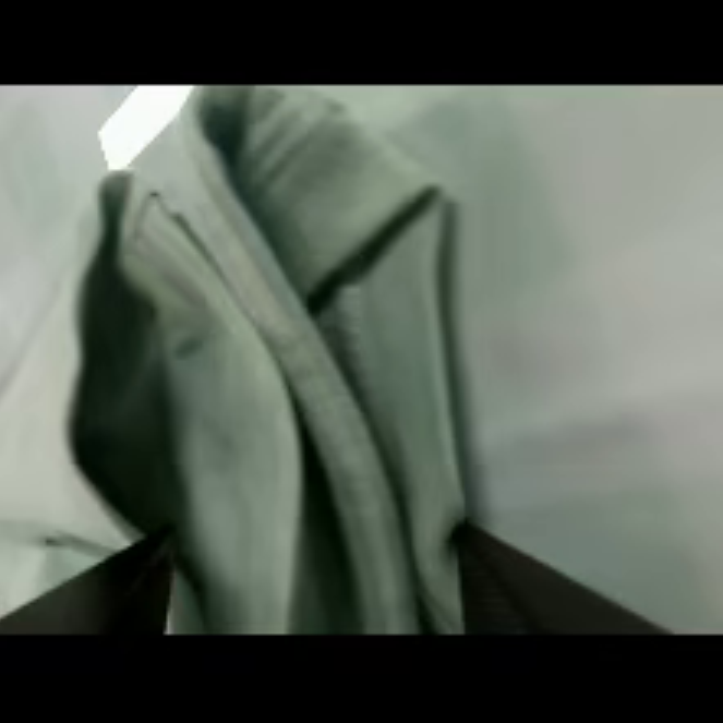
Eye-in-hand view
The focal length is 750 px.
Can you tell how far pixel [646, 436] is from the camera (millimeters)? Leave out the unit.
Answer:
142
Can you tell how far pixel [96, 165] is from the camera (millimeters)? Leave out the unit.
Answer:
239
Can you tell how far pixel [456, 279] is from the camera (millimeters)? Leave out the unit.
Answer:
163
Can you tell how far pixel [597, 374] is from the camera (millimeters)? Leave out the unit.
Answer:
144
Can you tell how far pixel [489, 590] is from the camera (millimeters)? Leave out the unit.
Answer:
166
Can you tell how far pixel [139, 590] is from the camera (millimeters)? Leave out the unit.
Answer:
155
